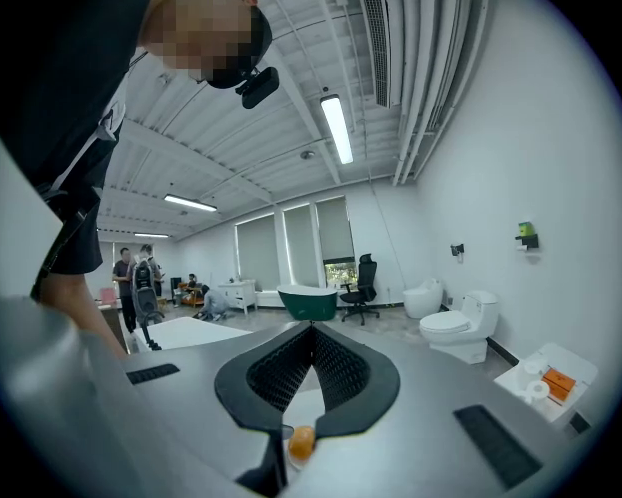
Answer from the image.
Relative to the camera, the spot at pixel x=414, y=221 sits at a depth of 257 cm.
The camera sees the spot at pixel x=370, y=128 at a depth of 170 cm.
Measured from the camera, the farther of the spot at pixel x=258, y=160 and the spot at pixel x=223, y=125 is the spot at pixel x=258, y=160.
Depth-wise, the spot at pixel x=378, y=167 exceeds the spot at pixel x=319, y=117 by 116 cm.
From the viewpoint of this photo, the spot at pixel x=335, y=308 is 267 cm away.
